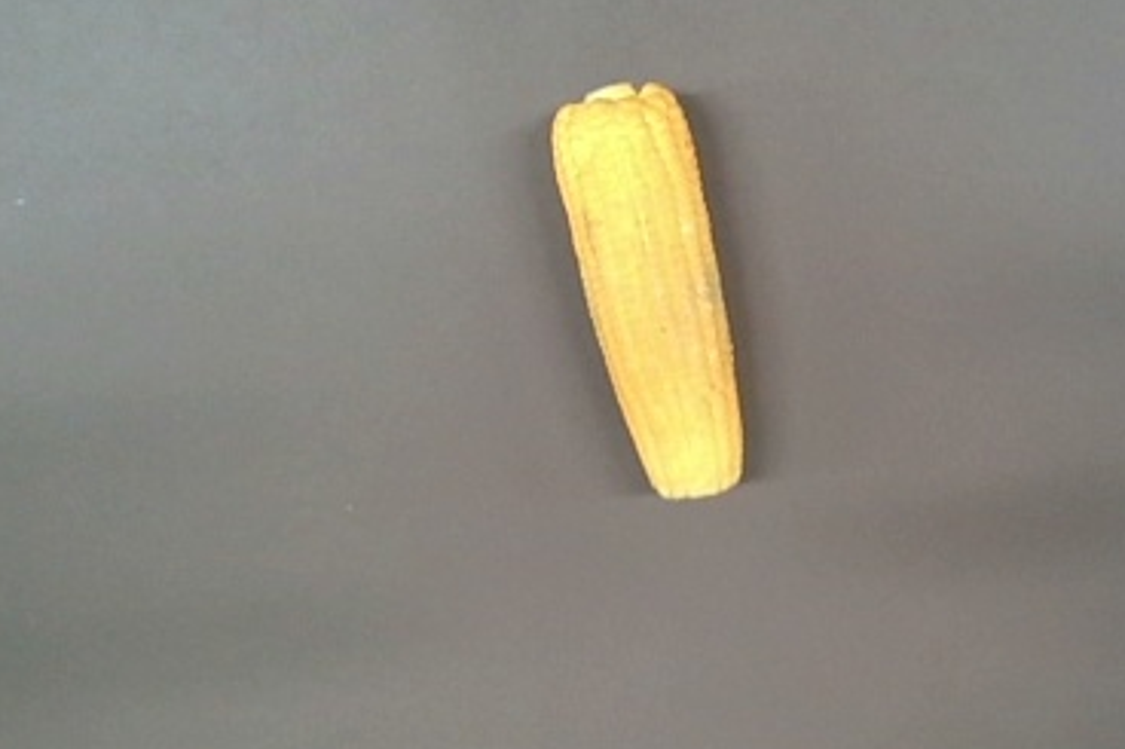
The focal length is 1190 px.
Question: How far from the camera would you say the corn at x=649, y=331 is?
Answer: 430 millimetres.

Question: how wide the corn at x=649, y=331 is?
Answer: 49 millimetres.

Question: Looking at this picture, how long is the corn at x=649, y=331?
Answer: 154 millimetres.

